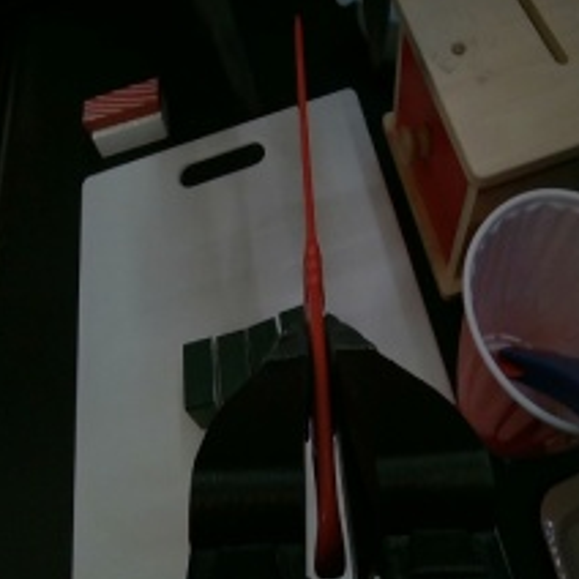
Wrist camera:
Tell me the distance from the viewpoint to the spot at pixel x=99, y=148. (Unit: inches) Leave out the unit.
16.0
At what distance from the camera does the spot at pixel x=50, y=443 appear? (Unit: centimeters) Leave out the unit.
31.2
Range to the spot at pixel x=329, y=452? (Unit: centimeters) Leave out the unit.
10.0
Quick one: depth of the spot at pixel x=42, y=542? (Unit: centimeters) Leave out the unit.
28.7
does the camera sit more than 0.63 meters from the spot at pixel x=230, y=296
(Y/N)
N.
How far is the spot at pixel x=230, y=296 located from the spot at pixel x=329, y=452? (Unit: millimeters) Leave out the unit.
248
